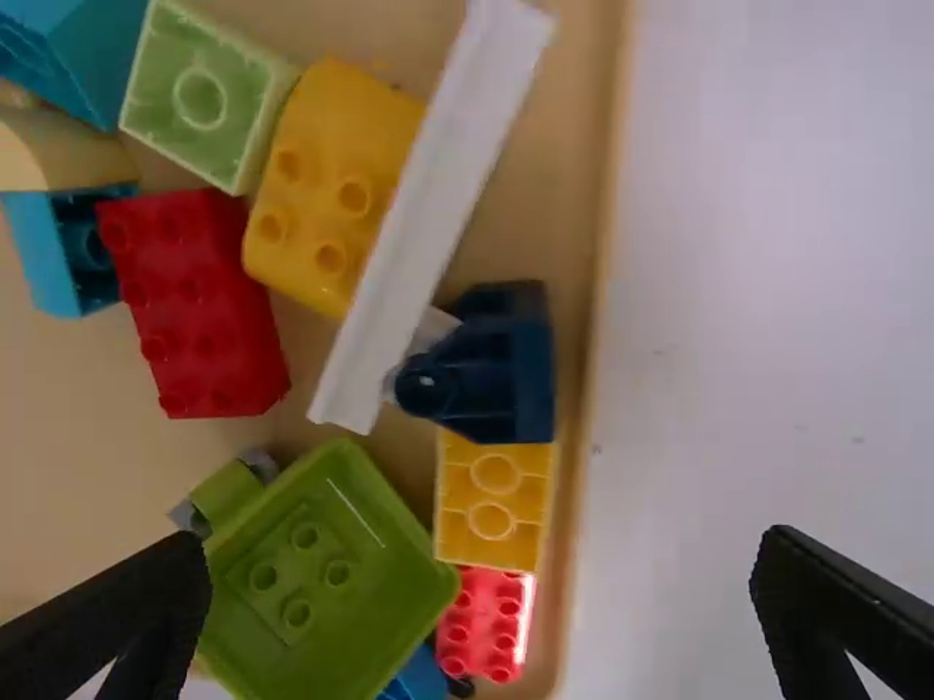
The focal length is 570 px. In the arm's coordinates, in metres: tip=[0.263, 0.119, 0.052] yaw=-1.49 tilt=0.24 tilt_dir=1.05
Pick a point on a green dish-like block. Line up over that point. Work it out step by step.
Green dish-like block: at (321, 569)
Going straight down, the gripper lands at: (519, 437)
Gap right in the picture ≈ -0.059 m
Gap up in the picture ≈ -0.050 m
Picture right, in the arm's axes = (cos(yaw), sin(yaw)) = (cos(-1.49), sin(-1.49)) = (0.081, -0.997)
Picture up, in the arm's axes = (-sin(yaw), cos(yaw)) = (0.997, 0.081)
Move = gap right * picture right + gap up * picture up = -0.059 * (0.081, -0.997) + (-0.050) * (0.997, 0.081) = (-0.055, 0.055) m
Goal = tip + move = (0.263, 0.119) + (-0.055, 0.055) = (0.208, 0.174) m
Distance to move = sqrt((-0.055)^2 + 0.055^2) = 0.078 m
Lined up already (within 0.02 m)? 0.078 >= 0.02, so no
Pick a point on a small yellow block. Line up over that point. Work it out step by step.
Small yellow block: at (495, 503)
Going straight down, the gripper lands at: (519, 437)
Gap right in the picture ≈ -0.008 m
Gap up in the picture ≈ -0.027 m
Picture right, in the arm's axes = (cos(yaw), sin(yaw)) = (cos(-1.49), sin(-1.49)) = (0.081, -0.997)
Picture up, in the arm's axes = (-sin(yaw), cos(yaw)) = (0.997, 0.081)
Move = gap right * picture right + gap up * picture up = -0.008 * (0.081, -0.997) + (-0.027) * (0.997, 0.081) = (-0.028, 0.006) m
Goal = tip + move = (0.263, 0.119) + (-0.028, 0.006) = (0.235, 0.125) m
Distance to move = sqrt((-0.028)^2 + 0.006^2) = 0.029 m
Lined up already (within 0.02 m)? 0.029 >= 0.02, so no
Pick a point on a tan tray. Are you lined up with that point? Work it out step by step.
Tan tray: at (73, 468)
Going straight down, the gripper lands at: (519, 437)
Gap right in the picture ≈ -0.175 m
Gap up in the picture ≈ -0.045 m
Picture right, in the arm's axes = (cos(yaw), sin(yaw)) = (cos(-1.49), sin(-1.49)) = (0.081, -0.997)
Picture up, in the arm's axes = (-sin(yaw), cos(yaw)) = (0.997, 0.081)
Move = gap right * picture right + gap up * picture up = -0.175 * (0.081, -0.997) + (-0.045) * (0.997, 0.081) = (-0.059, 0.171) m
Goal = tip + move = (0.263, 0.119) + (-0.059, 0.171) = (0.204, 0.290) m
Distance to move = sqrt((-0.059)^2 + 0.171^2) = 0.181 m
Lined up (within 0.02 m)? 0.181 >= 0.02, so no
